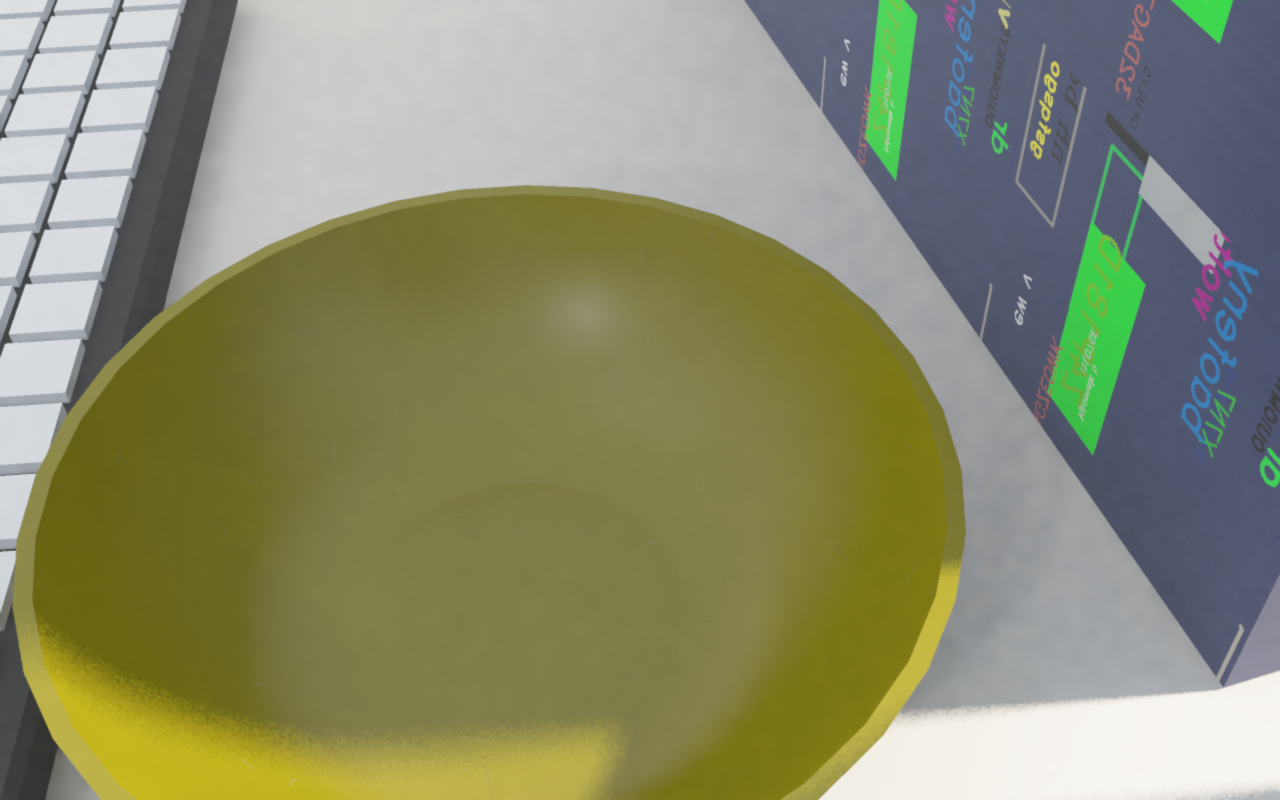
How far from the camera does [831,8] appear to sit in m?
0.36

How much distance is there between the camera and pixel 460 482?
0.948ft

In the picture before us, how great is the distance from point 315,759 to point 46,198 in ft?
0.56

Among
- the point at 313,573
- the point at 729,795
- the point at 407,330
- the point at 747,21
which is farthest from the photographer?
the point at 747,21

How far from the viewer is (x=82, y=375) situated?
0.983 ft

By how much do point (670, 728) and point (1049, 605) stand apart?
0.255ft

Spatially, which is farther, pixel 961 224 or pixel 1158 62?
pixel 961 224

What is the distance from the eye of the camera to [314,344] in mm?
287

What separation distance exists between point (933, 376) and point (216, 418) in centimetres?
15.1

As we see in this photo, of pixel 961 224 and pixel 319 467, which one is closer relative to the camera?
pixel 319 467

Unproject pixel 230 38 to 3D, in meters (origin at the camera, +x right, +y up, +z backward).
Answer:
(-0.120, 0.106, -0.415)

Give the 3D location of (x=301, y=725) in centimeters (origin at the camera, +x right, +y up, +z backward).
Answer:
(-5.9, -5.7, -24.9)

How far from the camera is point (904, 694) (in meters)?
0.21

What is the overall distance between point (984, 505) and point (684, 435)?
62 millimetres

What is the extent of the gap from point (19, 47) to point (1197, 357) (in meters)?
0.31

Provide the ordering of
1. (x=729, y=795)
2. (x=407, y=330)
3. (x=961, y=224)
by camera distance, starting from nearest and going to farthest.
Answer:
1. (x=729, y=795)
2. (x=407, y=330)
3. (x=961, y=224)

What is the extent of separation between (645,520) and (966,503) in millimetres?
65

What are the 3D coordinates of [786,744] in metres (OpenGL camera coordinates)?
(0.024, -0.055, -0.228)

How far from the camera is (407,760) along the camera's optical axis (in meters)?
0.24

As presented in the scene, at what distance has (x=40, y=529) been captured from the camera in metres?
0.23

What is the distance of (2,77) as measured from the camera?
373 mm

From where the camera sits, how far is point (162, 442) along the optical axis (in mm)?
264

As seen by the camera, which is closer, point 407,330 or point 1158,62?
point 1158,62
